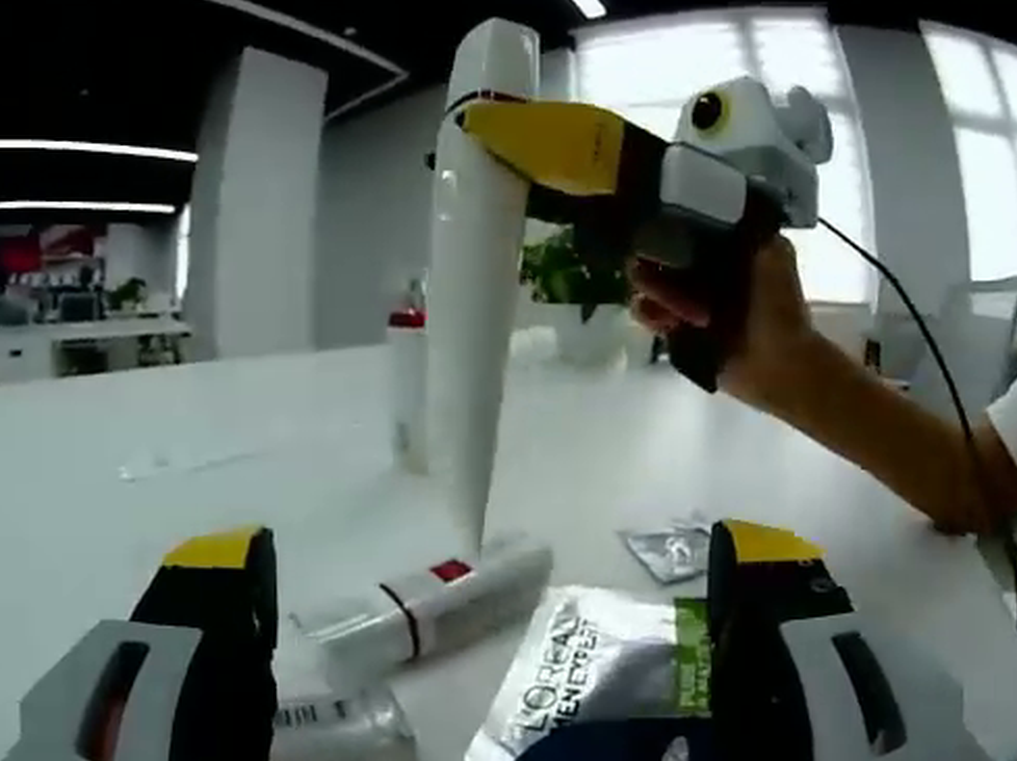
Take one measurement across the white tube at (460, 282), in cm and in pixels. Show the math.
Physical size ≈ 2.9 cm
Edges: (428, 280), (515, 288)
Size in pixels = √((515 − 428)² + (288 − 280)²) = 87 px
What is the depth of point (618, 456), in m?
0.388
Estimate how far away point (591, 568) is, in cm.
21.1
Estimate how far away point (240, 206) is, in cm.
237.9
